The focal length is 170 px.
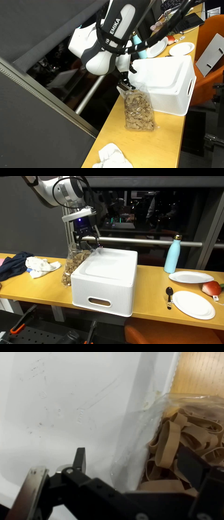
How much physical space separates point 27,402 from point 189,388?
300 millimetres

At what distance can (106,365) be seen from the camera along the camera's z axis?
232mm

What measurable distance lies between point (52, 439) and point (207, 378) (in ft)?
1.008

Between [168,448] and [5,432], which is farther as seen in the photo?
[5,432]

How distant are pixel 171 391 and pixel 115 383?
6.85 inches

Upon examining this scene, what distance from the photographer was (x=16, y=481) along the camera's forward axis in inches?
10.53

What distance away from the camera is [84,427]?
0.794 feet

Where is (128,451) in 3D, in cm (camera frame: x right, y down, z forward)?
(2.1, 2.0, 22.3)

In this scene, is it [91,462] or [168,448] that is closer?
[168,448]

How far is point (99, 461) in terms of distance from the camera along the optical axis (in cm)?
24.0

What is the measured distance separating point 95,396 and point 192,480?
6.29 inches

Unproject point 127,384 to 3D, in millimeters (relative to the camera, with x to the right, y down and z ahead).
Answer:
(20, -67, 225)

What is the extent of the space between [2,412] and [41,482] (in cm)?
22.3

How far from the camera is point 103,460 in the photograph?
23.8 centimetres

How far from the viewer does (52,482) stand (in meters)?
0.108

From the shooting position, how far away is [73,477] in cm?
10.4

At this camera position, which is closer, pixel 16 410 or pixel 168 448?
pixel 168 448

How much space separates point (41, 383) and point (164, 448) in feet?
0.648

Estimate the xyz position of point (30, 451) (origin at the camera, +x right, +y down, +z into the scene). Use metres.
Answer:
(-0.129, 0.024, 0.262)

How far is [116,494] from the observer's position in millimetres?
84

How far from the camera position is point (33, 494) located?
9.0 centimetres
